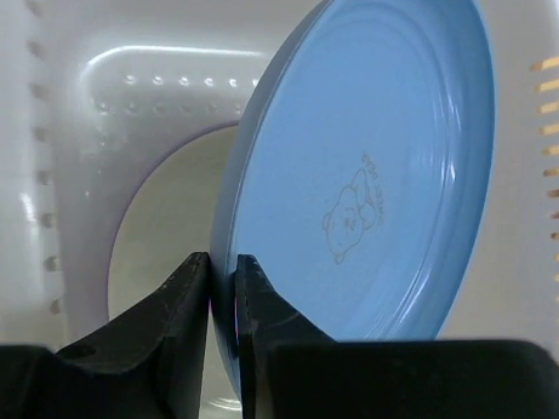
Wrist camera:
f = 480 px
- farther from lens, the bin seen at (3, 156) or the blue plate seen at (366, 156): the blue plate
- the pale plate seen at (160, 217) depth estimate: 26.7 cm
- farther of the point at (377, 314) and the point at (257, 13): the point at (257, 13)
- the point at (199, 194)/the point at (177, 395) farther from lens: the point at (199, 194)
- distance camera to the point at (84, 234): 25.1 cm
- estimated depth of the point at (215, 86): 30.1 cm
